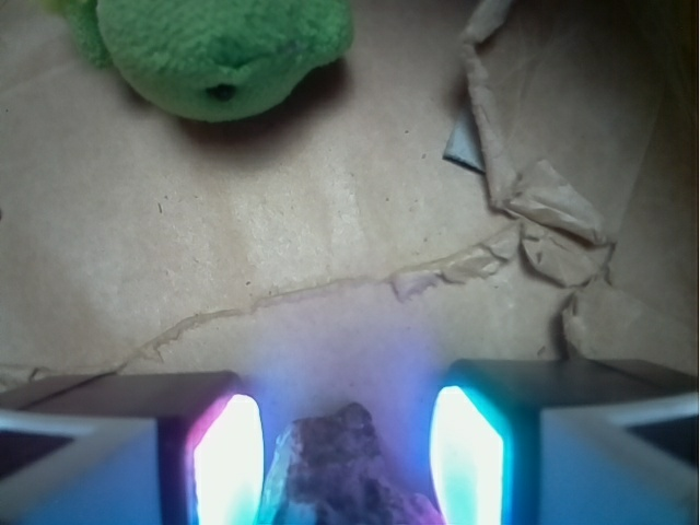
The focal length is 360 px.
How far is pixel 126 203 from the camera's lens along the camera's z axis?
6.7 cm

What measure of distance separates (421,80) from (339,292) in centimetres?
4.7

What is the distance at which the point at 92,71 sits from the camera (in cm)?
7.1

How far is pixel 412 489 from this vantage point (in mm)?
61

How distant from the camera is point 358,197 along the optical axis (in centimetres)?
6.9

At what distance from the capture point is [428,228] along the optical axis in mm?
69

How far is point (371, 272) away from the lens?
6.7 cm

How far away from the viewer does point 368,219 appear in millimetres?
68

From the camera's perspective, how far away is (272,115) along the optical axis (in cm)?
7.1

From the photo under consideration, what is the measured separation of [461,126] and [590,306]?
0.043 metres

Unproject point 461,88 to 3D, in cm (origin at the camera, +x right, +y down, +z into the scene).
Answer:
(2.7, -3.7, 7.3)

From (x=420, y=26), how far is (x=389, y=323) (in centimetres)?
6.3

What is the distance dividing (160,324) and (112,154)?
35 mm

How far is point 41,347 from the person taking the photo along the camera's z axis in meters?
0.062

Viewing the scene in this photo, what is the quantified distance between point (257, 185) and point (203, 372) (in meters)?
0.035

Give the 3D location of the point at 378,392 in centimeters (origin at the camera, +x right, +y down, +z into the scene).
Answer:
(0.8, 2.2, 6.3)

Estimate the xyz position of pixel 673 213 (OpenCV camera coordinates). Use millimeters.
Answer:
(71, -11, 68)

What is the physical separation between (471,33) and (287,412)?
72mm
